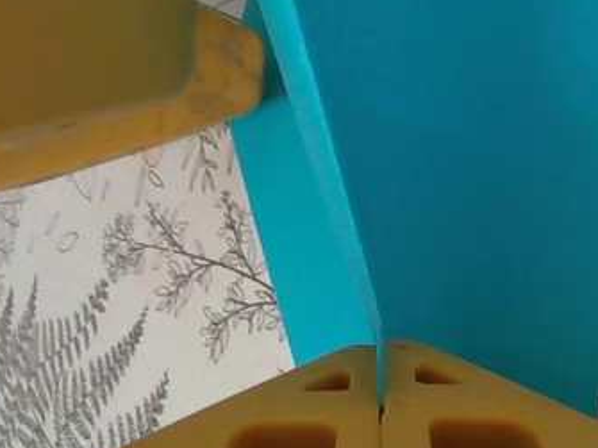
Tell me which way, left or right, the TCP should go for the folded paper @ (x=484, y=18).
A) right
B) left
A
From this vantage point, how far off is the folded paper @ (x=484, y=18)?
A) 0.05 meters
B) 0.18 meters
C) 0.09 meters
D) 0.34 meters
C
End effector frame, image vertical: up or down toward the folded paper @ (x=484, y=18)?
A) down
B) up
B
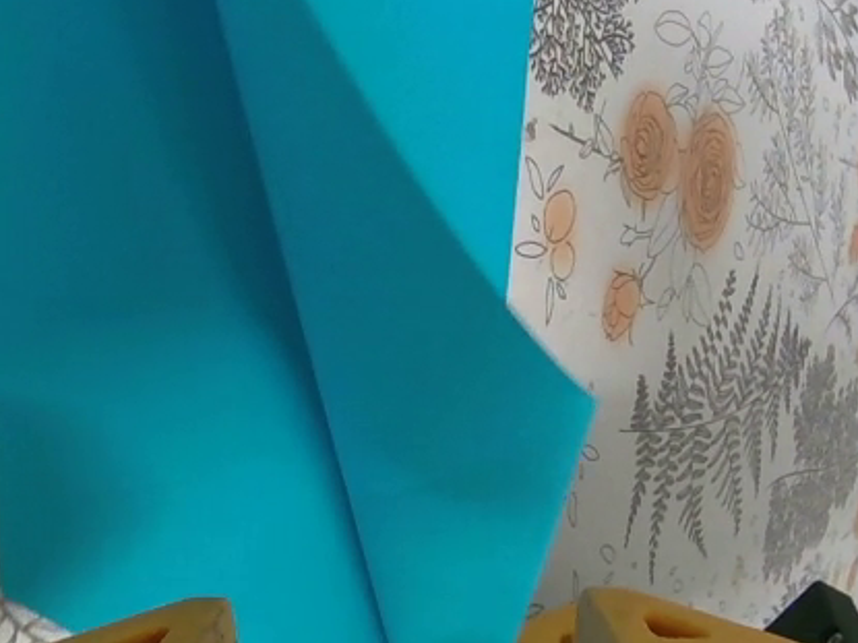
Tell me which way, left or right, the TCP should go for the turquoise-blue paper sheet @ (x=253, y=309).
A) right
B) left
B
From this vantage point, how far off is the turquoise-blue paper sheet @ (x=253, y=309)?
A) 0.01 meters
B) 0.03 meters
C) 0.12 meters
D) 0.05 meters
C
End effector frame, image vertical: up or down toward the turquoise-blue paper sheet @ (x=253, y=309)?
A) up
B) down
A
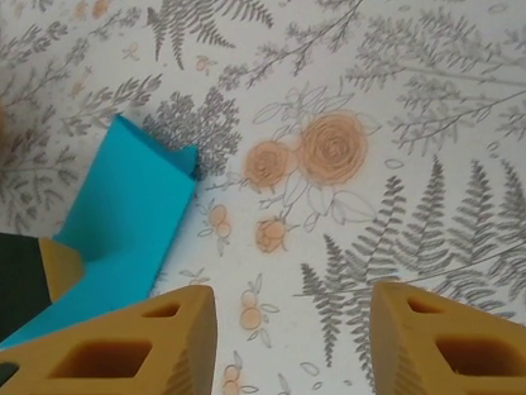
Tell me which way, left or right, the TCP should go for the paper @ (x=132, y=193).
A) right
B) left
B
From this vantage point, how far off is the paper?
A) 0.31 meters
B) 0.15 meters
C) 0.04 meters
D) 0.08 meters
A
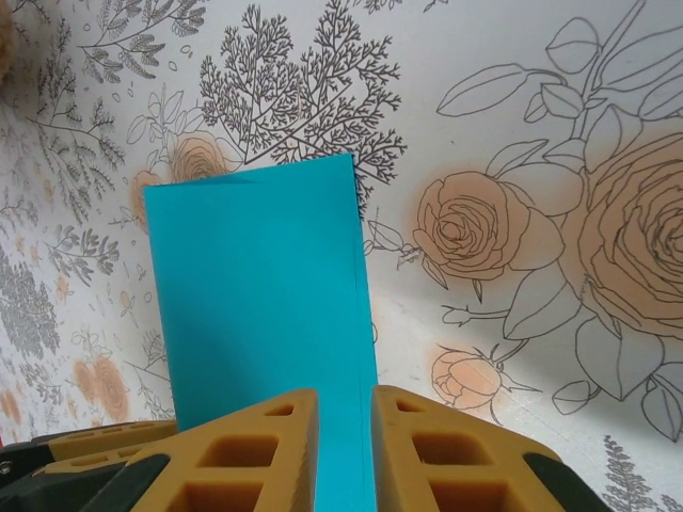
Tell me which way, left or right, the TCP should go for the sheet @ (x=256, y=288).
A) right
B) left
B
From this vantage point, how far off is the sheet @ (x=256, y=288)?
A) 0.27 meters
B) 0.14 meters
B
